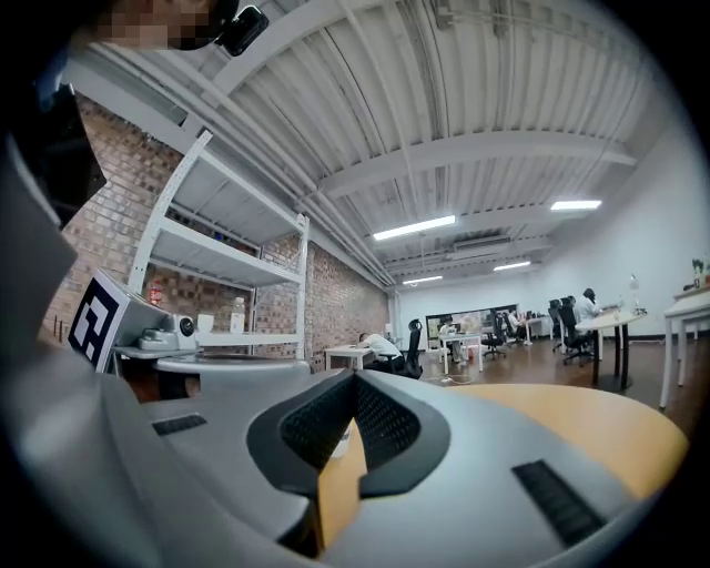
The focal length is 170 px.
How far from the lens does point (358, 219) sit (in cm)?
275.2

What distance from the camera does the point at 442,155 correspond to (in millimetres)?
1314

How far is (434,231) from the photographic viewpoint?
278.9cm

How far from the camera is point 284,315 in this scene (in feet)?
5.55

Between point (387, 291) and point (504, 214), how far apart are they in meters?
3.66

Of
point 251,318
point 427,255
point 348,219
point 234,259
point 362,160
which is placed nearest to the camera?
point 234,259

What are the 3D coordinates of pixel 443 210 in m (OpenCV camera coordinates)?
(1.480, -1.225, 2.505)

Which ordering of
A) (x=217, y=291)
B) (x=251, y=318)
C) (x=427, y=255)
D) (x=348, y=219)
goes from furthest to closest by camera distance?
(x=427, y=255)
(x=348, y=219)
(x=251, y=318)
(x=217, y=291)

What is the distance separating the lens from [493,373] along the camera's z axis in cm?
215.3

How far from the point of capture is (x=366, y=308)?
12.595ft

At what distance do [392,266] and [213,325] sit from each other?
4.08m

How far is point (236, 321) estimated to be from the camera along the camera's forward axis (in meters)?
0.69

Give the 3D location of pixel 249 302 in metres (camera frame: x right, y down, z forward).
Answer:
(-0.937, 0.173, 1.324)

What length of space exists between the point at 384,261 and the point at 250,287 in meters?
3.67

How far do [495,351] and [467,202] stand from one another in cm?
333.1

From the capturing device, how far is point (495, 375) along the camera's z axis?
2047mm

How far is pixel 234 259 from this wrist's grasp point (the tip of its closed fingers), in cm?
84.1

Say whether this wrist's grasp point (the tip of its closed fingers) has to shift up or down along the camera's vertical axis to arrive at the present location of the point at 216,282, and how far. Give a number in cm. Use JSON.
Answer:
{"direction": "up", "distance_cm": 5.6}

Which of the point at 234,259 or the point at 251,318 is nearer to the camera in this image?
the point at 234,259

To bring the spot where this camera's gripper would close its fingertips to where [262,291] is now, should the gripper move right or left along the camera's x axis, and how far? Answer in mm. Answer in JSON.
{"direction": "left", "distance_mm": 856}

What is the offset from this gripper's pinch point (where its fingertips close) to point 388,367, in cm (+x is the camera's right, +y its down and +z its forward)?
(43.5, 104.1, 188.3)

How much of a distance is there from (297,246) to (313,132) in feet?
4.25

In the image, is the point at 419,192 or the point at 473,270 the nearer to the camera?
the point at 419,192

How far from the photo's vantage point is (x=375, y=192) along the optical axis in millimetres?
2180

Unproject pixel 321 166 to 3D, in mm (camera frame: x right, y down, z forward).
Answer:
(-402, -1357, 1709)

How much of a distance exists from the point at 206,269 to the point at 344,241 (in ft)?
6.91

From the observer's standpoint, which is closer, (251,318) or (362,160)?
(251,318)
